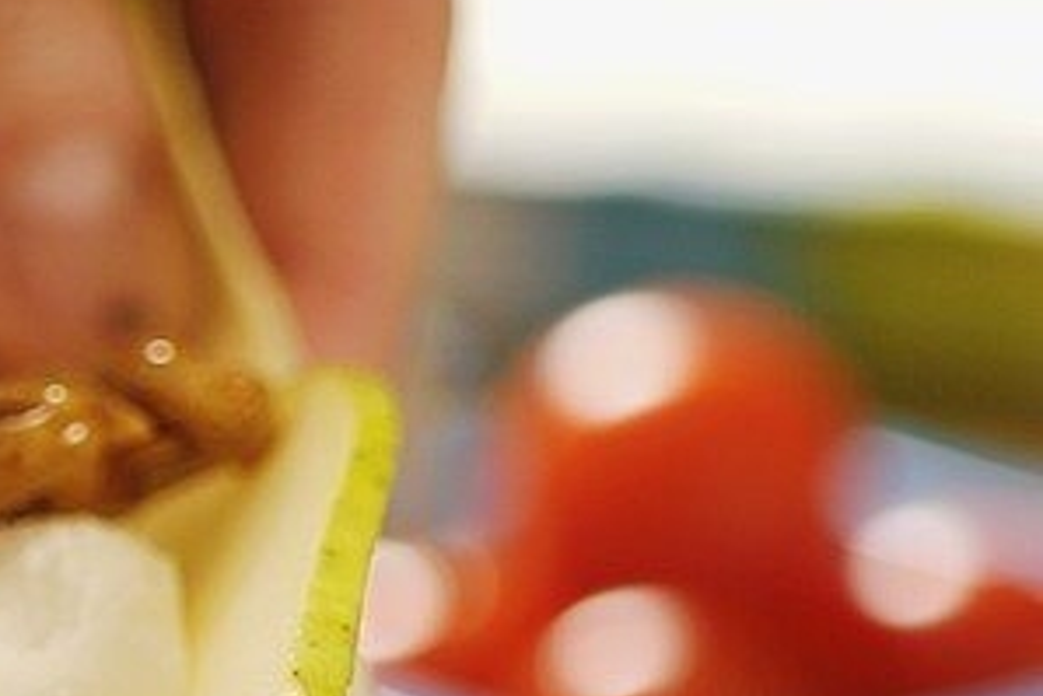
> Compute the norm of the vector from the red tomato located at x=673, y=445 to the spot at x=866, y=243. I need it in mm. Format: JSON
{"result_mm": 178}
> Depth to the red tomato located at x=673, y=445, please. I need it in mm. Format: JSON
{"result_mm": 764}
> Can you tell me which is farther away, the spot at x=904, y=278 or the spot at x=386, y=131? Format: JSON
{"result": "spot at x=904, y=278"}
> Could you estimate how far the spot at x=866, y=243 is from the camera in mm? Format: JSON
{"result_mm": 933}
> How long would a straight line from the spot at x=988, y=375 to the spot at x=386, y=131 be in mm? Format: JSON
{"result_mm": 281}
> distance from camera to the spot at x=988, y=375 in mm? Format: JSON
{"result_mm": 923}
